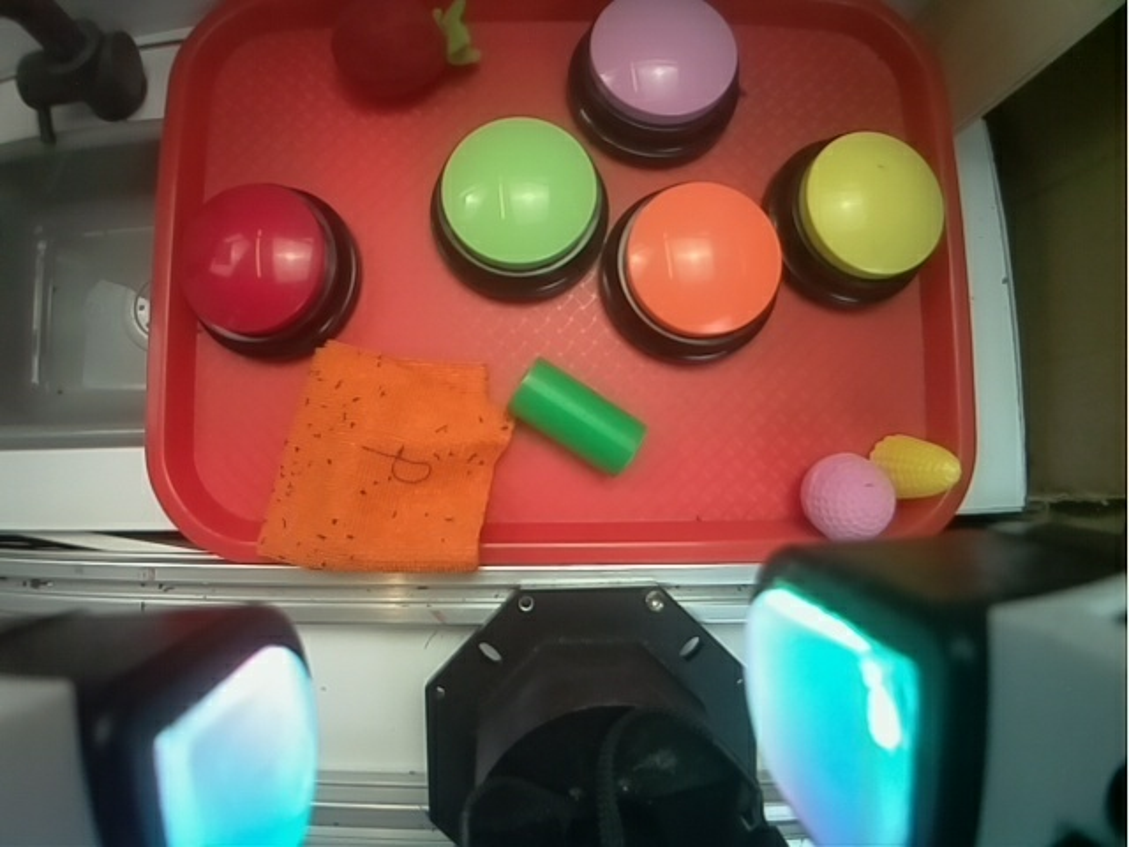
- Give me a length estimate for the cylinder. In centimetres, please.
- 6 cm
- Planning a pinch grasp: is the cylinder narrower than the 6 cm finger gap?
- yes
